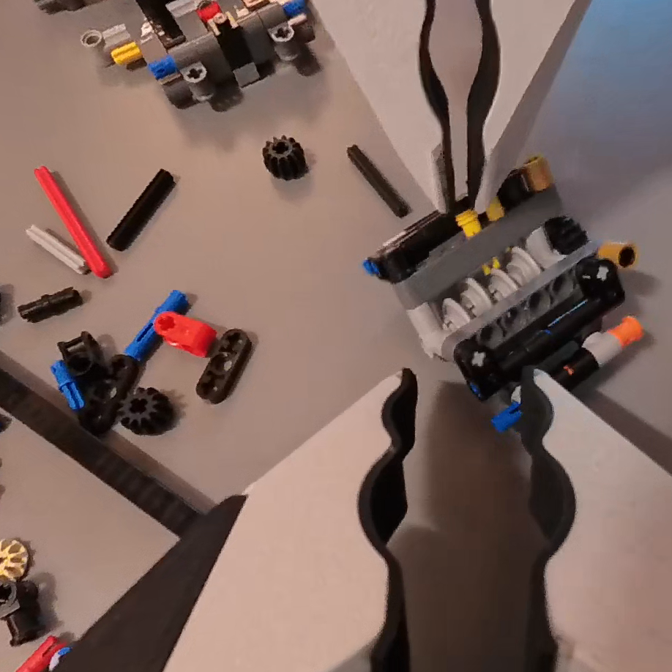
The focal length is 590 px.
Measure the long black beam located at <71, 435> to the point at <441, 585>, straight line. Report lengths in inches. 4.2 inches
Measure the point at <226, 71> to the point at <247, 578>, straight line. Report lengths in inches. 7.8 inches
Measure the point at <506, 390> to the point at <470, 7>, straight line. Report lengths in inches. 6.5 inches
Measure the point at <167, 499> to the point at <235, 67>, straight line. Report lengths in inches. 6.0 inches
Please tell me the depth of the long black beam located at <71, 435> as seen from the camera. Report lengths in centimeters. 17.6 centimeters
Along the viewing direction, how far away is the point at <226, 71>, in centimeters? 23.5 centimeters
